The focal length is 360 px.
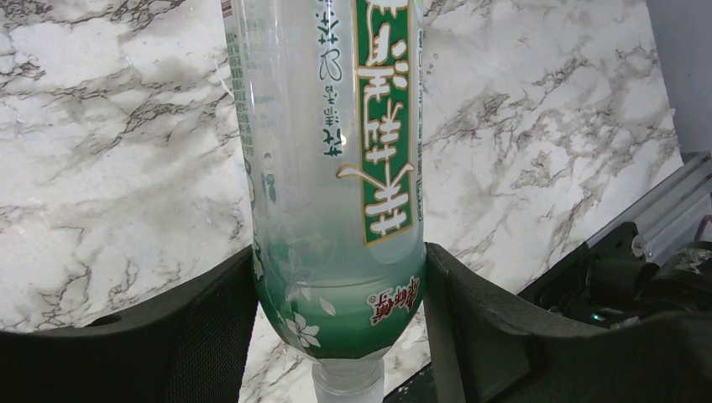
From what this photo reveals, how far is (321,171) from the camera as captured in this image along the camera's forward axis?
0.096m

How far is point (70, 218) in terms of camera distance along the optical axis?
24.1 cm

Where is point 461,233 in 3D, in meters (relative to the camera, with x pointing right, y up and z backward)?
(0.105, -0.029, -0.376)

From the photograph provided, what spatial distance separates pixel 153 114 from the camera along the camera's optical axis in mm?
259

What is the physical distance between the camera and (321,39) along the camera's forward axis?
0.282 feet

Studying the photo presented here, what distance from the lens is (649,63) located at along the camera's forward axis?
0.503 m

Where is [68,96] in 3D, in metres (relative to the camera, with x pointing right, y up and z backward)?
(-0.193, 0.073, -0.238)

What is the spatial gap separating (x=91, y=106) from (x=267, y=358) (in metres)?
0.226

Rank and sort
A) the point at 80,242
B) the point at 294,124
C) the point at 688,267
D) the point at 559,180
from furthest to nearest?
the point at 559,180, the point at 688,267, the point at 80,242, the point at 294,124

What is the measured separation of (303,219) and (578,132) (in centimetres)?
45.8

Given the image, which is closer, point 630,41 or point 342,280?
point 342,280

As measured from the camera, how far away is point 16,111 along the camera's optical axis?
0.748 ft

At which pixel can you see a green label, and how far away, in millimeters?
(401, 126), 102 millimeters

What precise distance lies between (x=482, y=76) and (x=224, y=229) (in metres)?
0.298

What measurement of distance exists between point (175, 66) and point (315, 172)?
0.747 feet

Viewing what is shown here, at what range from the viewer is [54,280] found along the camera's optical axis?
0.238 m

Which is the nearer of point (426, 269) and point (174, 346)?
point (174, 346)

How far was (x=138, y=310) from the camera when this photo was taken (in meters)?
0.081
